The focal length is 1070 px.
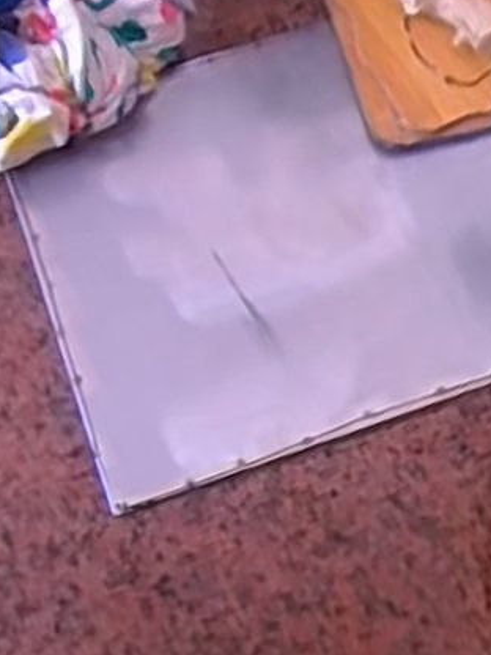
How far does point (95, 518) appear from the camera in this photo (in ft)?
1.849

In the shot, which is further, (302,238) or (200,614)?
(302,238)

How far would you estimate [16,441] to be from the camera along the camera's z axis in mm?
583

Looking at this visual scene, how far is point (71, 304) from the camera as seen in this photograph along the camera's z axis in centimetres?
62.3

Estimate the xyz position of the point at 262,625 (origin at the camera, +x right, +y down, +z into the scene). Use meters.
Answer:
(0.008, 0.153, 0.543)

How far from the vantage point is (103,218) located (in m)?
0.655

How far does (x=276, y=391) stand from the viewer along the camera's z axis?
593 millimetres

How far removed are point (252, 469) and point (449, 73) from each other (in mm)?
273

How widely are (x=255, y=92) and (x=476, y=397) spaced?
0.770 ft

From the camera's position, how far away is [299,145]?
0.655 m

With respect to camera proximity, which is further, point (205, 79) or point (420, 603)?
point (205, 79)

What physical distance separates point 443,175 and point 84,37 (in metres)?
0.224

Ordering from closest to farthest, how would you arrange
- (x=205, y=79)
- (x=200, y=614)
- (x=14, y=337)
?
(x=200, y=614) → (x=14, y=337) → (x=205, y=79)

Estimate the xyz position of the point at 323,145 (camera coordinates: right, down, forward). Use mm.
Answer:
(48, -111, 655)

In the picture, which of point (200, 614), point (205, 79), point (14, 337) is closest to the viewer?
point (200, 614)

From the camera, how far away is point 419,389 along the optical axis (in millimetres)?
588

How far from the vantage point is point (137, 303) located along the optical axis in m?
0.633

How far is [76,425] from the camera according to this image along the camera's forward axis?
0.582m

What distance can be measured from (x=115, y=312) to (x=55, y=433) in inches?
3.42

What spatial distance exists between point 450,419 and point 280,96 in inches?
8.95

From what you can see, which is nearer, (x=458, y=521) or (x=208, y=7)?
(x=458, y=521)

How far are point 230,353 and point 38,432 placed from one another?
116 millimetres

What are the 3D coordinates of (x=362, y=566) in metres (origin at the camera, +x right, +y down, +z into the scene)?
(0.061, 0.124, 0.551)
